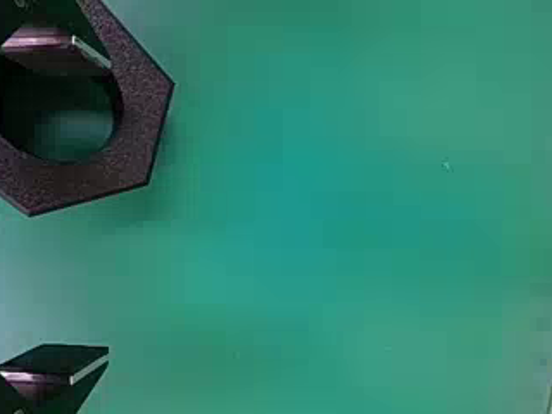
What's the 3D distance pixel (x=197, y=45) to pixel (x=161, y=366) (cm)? approx 39.9 centimeters
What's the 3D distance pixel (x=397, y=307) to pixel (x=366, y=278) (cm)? approx 5.9 centimeters
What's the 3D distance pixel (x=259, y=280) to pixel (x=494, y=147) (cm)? approx 35.5 centimeters
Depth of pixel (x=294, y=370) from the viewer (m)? 0.484 meters or so.
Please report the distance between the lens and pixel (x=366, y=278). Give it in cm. That's 48.3 centimeters.
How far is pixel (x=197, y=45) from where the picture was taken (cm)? Roughly 44.8 centimeters from the viewpoint.
